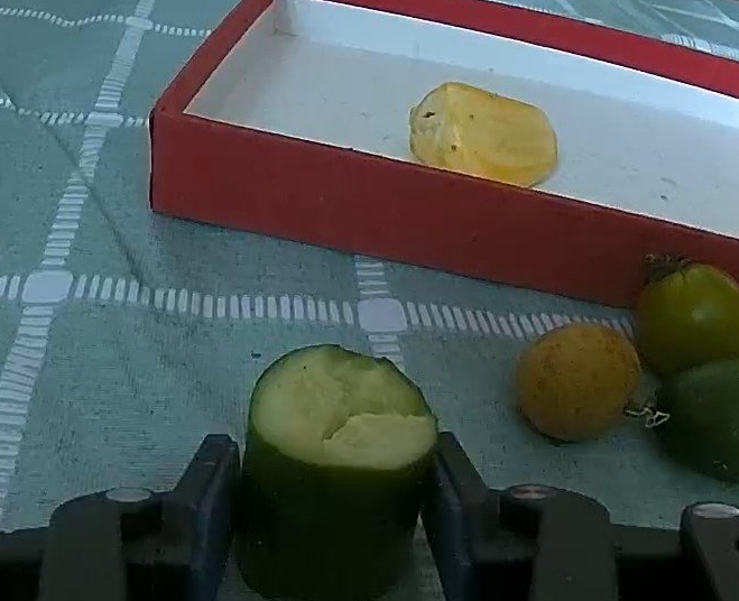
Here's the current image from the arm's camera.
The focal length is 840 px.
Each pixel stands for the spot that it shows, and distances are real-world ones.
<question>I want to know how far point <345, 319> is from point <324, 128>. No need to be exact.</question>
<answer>0.11 meters.</answer>
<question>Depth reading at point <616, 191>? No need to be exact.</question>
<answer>0.32 meters.</answer>
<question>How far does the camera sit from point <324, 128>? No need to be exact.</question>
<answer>0.31 meters.</answer>
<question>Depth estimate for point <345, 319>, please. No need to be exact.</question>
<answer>0.23 meters.</answer>
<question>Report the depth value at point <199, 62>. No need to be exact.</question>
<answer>0.27 meters.</answer>
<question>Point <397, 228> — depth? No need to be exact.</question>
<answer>0.24 meters.</answer>
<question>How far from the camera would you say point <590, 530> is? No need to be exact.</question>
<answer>0.09 meters.</answer>
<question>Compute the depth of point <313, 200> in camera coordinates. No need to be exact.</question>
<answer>0.24 meters.</answer>
